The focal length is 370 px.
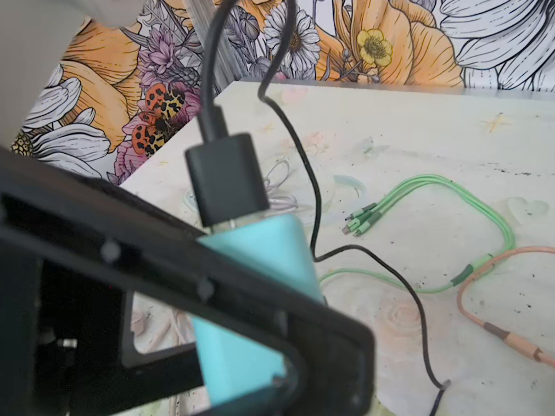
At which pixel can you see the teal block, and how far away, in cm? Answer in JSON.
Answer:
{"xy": [266, 252], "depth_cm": 7.2}

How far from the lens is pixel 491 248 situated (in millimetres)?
341

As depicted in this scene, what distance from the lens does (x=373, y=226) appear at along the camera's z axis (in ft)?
1.323

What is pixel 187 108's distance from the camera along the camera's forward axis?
0.798m

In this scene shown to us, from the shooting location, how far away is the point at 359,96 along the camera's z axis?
0.591 meters

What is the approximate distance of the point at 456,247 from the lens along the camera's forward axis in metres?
0.353

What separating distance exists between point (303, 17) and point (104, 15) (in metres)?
0.613

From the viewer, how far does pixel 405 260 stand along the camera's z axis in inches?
14.27

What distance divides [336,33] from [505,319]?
493mm

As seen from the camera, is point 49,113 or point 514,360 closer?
point 514,360

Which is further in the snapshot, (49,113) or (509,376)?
(49,113)

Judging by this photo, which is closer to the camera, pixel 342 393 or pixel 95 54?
pixel 342 393

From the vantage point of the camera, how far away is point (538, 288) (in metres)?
0.303

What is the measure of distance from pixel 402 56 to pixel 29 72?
57.5 cm

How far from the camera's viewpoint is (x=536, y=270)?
314 mm

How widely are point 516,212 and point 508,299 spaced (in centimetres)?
9.4

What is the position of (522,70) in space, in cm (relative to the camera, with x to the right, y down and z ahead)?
(31.8, -16.6, 48.6)

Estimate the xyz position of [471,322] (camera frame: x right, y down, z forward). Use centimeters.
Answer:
(15.9, 8.9, 30.2)
